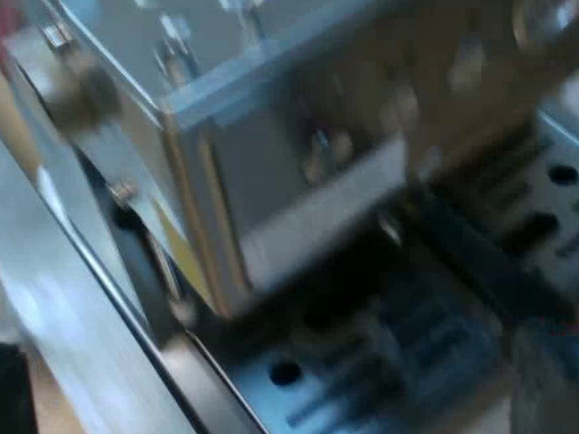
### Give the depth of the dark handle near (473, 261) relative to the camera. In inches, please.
approx. 12.5 in

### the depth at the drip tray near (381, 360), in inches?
approx. 17.7 in

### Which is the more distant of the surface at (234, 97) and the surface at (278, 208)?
the surface at (278, 208)

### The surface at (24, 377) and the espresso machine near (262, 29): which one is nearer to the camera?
the surface at (24, 377)

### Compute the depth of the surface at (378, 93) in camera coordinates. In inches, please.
approx. 9.7 in

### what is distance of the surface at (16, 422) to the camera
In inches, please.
approx. 4.2 in

